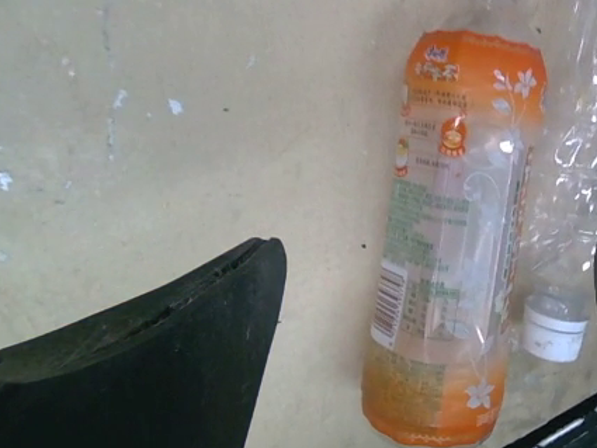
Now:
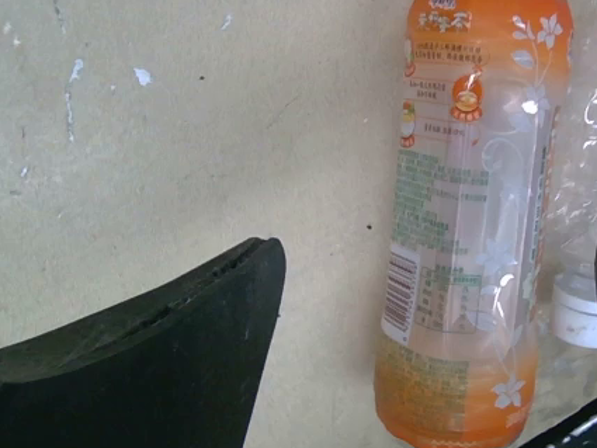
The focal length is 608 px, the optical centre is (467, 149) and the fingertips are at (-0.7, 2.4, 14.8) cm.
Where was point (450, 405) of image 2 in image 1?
[428, 402]
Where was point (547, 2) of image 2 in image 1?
[524, 58]
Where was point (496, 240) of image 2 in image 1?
[474, 260]
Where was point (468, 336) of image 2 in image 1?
[446, 343]
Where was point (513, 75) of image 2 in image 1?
[493, 119]
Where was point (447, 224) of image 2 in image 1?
[431, 244]
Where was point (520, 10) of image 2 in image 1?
[500, 65]
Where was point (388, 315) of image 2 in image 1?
[377, 323]
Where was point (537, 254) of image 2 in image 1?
[509, 275]
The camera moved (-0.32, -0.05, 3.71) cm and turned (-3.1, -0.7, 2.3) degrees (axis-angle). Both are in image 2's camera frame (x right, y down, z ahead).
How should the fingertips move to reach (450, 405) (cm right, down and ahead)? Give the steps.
Match in image 1: (428, 402)
Lens distortion: small
With the camera's turn undone = (428, 402) rotated by (3.1, 0.7, -2.3) degrees = (445, 365)
Shift in y = 365 − 405 = -40 px
Pixels from centre = 365 − 149 = 216 px
Depth = (focal length × move down − pixels from centre × move ahead) / shift = (608 × (-0.05) − 216 × 3.71) / (-40) = (-30.4 − 801.36) / (-40) = -831.76 / (-40) = 20.8 cm
Right of the camera = (x − centre x) × depth / focal length = (450 − 467) × 20.8 / 608 = -0.6 cm
Down from the camera = (y − centre y) × depth / focal length = (405 − 149) × 20.8 / 608 = 8.8 cm
From the fingertips = (right, down, depth) − fingertips = (-0.6, 8.8, 20.8) − (-0.7, 2.4, 14.8) = (0.1, 6.4, 6.0) cm
Would closing now pinch that exact spot? no
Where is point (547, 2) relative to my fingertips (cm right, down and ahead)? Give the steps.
Match in image 1: (524, 58)
Lens distortion: small
With the camera's turn undone = (524, 58) rotated by (3.1, 0.7, -2.3) degrees = (528, 22)
Shift in y = 22 − 2 = 20 px
Pixels from centre = 22 − 149 = -127 px
Depth = (focal length × move down − pixels from centre × move ahead) / shift = (608 × (-0.05) − (-127) × 3.71) / 20 = (-30.4 − (-471.17)) / 20 = 440.77 / 20 = 22.0 cm
Right of the camera = (x − centre x) × depth / focal length = (547 − 467) × 22.0 / 608 = 2.9 cm
Down from the camera = (y − centre y) × depth / focal length = (2 − 149) × 22.0 / 608 = -5.3 cm
From the fingertips = (right, down, depth) − fingertips = (2.9, -5.3, 22.0) − (-0.7, 2.4, 14.8) = (3.6, -7.7, 7.2) cm
Would closing now pinch that exact spot? no
